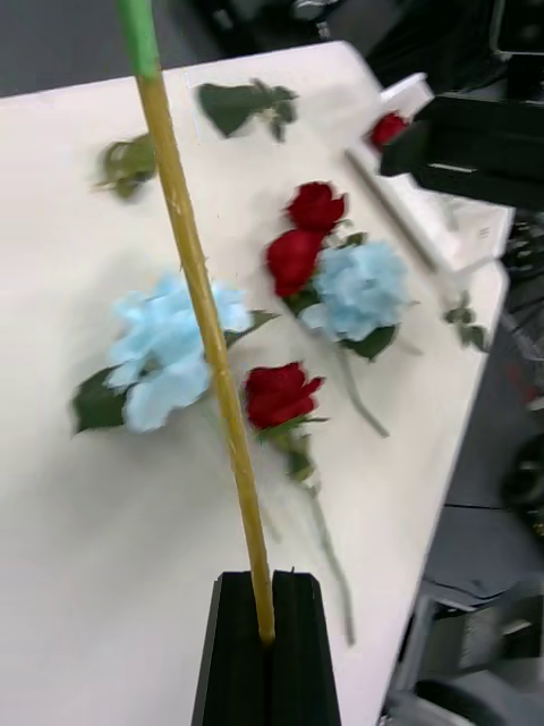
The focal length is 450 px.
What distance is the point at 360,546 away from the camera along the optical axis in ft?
1.729

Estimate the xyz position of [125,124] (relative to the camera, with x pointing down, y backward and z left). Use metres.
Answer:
(-0.287, -0.529, 0.173)

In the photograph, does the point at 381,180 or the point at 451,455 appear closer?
the point at 451,455

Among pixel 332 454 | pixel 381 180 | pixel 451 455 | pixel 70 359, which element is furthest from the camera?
pixel 381 180

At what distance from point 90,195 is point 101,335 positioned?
159 mm

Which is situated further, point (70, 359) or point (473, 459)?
point (473, 459)

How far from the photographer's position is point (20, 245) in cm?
40.0

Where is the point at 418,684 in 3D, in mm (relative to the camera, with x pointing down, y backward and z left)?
(511, -698, -237)

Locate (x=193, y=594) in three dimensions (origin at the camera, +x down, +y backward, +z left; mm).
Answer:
(204, -388, 67)

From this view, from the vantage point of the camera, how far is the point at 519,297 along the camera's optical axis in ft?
11.070

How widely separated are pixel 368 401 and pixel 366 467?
9.8cm

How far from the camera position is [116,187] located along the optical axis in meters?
0.484

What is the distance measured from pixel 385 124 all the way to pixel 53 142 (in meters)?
0.662

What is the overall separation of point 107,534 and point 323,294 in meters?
0.372

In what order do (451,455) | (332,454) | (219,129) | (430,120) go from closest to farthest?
(430,120)
(332,454)
(219,129)
(451,455)

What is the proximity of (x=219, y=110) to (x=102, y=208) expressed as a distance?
280 mm

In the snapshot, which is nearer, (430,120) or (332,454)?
(430,120)

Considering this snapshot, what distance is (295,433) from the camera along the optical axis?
20.56 inches

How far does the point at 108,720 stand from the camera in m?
0.320

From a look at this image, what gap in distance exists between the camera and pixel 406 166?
326 mm

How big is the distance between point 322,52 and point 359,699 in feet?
3.716

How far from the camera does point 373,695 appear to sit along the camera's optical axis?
46.7 cm

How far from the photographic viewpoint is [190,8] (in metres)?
2.080
